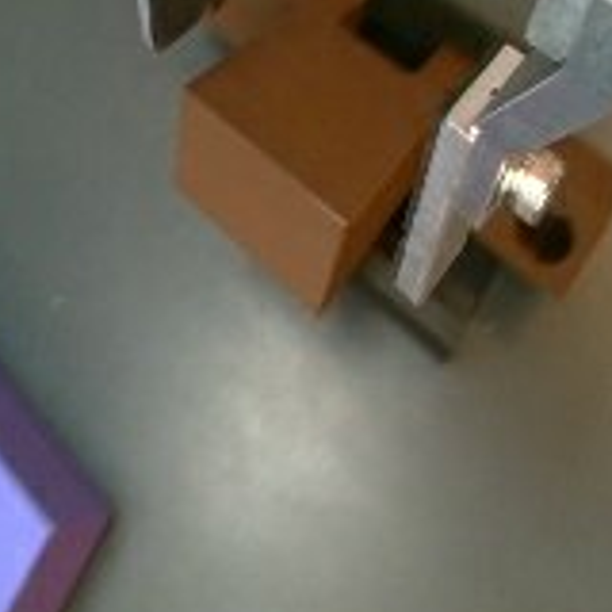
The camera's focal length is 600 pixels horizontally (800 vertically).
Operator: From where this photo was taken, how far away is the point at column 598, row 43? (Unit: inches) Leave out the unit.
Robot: 3.6
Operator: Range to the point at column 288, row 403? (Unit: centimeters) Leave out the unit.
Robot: 25.6
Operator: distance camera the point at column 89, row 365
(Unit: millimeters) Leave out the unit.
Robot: 270
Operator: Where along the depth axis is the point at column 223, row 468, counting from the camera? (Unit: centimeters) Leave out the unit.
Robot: 25.6
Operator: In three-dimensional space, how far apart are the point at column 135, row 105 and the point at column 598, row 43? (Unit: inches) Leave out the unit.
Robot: 9.2
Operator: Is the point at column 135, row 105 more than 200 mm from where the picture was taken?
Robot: Yes
